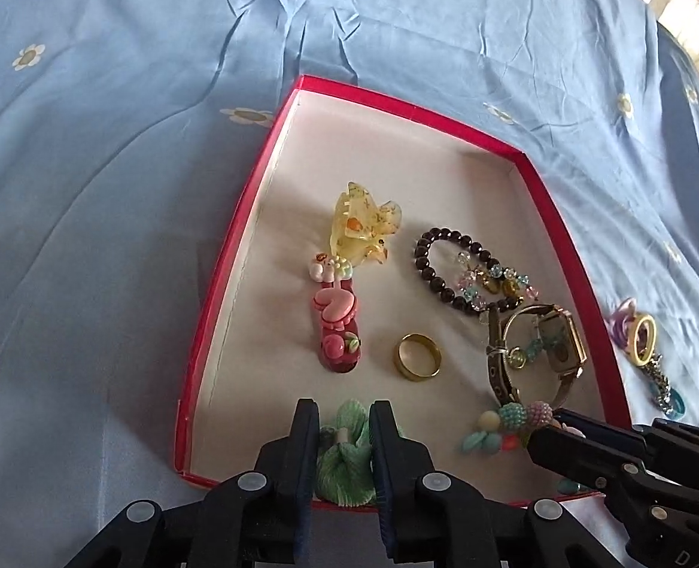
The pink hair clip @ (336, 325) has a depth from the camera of fifteen centimetres.
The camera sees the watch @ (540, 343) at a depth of nineteen centimetres.
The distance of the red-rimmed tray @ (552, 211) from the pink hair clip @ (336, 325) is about twenty-one centimetres.
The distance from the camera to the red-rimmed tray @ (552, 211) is twenty-five centimetres.
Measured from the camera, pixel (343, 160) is twenty-five centimetres away.
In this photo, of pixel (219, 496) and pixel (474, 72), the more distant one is pixel (474, 72).
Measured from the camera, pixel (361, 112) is twenty-eight centimetres away.
